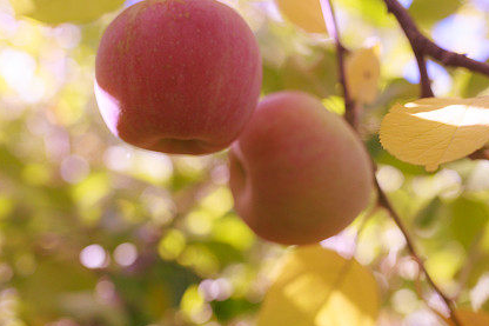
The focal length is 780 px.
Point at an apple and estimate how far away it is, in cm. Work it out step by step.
Position in the image: (178, 74)
Opposite edges: (95, 81), (260, 68)
Span in the image = sqrt((260 - 95)^2 + (81 - 68)^2) = 166 px
True span ≈ 7.0 cm
Distance = focal length * true span / span in the image = 780 * 7.0 / 166 = 32.9 cm
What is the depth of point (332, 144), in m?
0.394
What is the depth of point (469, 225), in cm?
52.4
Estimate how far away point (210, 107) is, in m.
0.331
